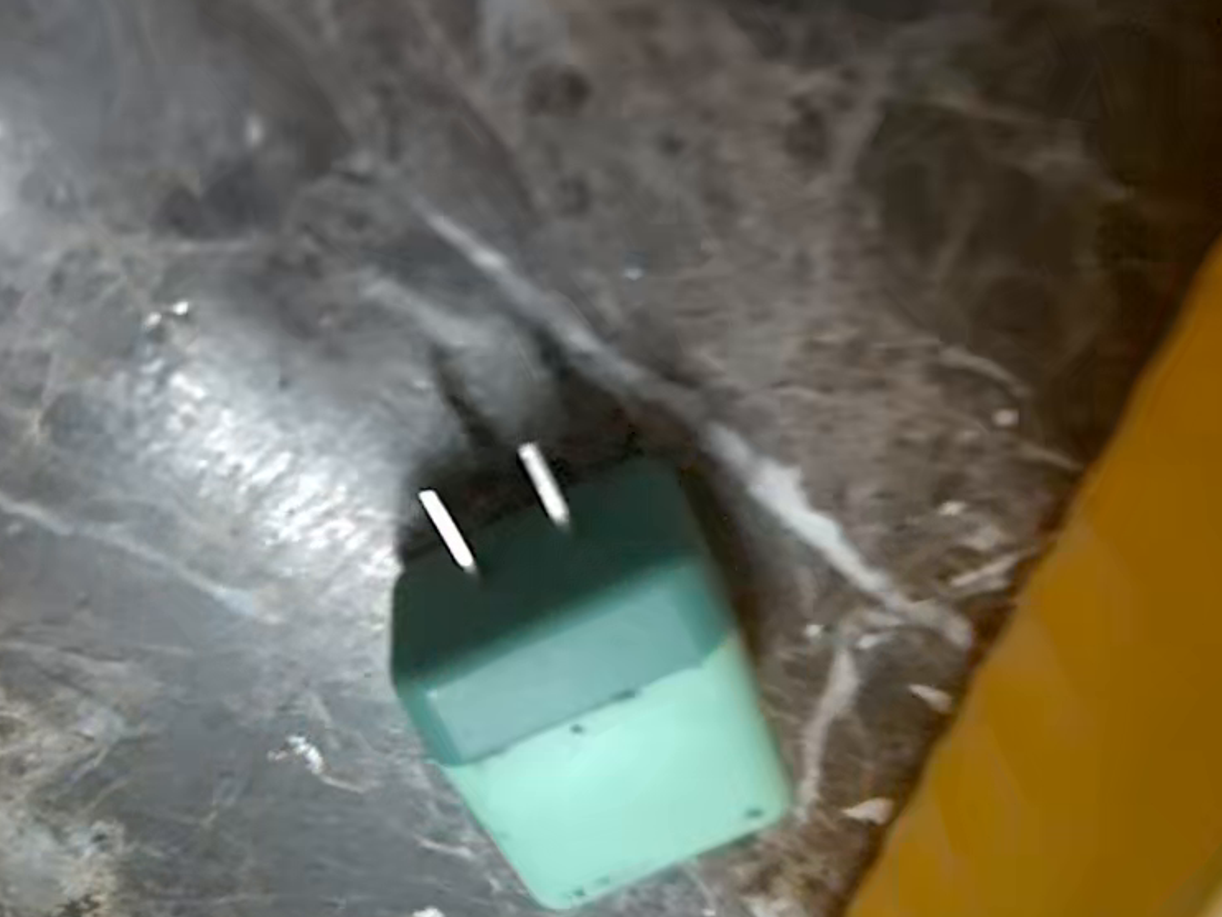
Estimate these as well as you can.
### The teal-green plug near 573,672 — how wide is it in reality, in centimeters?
4.0 centimeters

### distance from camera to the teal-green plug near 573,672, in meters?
0.134 meters

